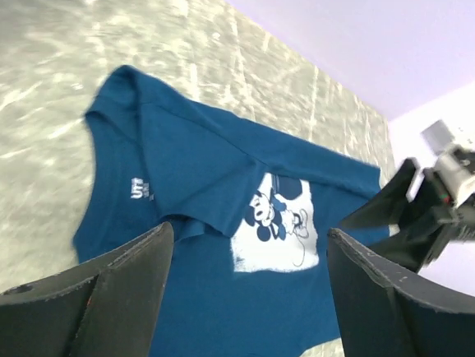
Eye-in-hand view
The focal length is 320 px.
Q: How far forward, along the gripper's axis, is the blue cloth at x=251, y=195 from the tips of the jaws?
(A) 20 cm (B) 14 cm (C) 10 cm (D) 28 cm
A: A
